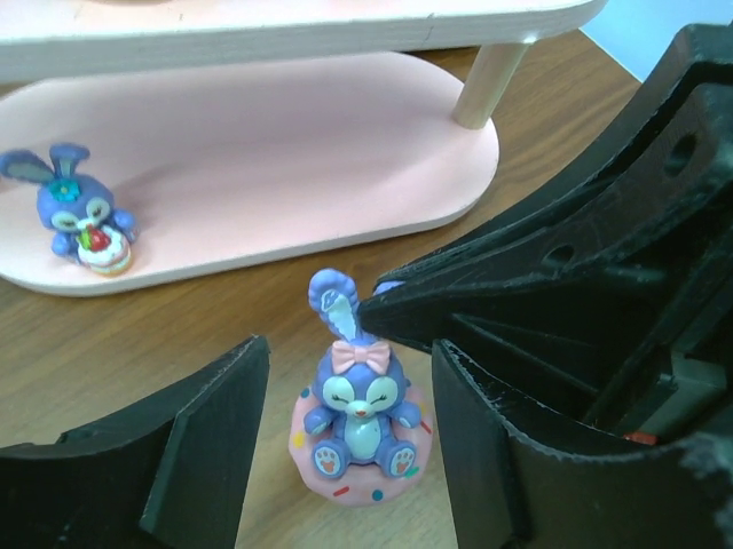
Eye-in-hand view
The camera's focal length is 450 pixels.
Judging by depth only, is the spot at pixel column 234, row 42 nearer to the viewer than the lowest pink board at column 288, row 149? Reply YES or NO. YES
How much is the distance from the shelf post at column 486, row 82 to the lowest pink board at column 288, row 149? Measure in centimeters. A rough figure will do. 16 cm
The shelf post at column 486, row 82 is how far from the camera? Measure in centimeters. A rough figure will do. 33 cm
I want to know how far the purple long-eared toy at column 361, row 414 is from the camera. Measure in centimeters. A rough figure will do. 17 cm
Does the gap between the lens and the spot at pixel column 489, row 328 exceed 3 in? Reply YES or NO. YES
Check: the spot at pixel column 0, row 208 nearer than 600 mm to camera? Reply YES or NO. YES
